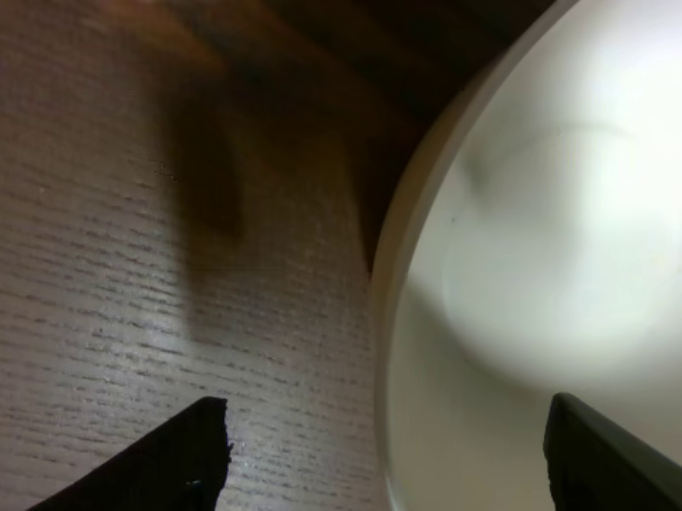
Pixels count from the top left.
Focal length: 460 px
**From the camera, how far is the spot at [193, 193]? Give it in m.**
Depth: 0.128 m.

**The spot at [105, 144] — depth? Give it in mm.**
122 mm, roughly.

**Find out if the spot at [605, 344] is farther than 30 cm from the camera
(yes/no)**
No

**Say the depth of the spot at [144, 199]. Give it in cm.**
12.7 cm.

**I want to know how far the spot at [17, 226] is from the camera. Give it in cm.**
It's 12.3 cm away.

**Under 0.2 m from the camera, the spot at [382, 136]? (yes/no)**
Yes

